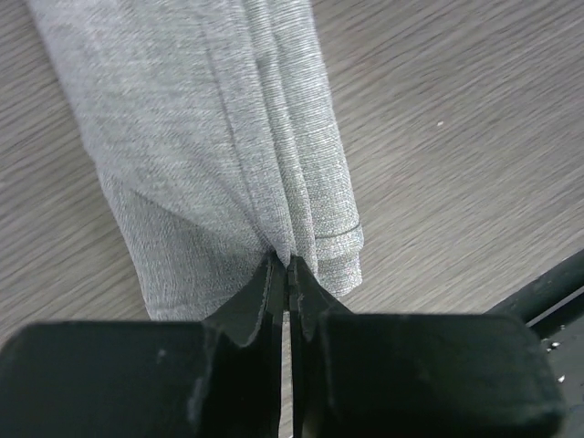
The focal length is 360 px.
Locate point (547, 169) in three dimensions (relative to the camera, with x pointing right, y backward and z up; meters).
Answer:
(0.130, -0.180, 0.026)

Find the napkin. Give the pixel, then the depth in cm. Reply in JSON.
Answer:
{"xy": [202, 137], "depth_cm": 13.4}

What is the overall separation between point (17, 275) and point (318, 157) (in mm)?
125

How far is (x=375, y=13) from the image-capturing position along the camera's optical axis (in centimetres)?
14.1

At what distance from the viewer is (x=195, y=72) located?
0.427ft

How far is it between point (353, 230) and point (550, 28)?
0.128 m

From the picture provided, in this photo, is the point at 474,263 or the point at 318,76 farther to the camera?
the point at 474,263

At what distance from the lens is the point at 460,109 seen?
160 millimetres

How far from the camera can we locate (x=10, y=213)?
12.9 cm

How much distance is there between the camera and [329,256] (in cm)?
15.6

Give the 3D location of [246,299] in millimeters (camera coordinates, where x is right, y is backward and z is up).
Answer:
(-12, -96, -21)

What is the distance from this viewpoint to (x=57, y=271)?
0.138 meters

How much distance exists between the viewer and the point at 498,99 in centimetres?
16.4

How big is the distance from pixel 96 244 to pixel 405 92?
14.1 cm

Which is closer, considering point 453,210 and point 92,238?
point 92,238

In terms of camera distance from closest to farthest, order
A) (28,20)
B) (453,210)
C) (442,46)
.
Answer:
(28,20), (442,46), (453,210)

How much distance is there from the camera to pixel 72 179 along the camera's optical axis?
0.131 m

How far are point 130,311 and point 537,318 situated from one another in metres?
0.225
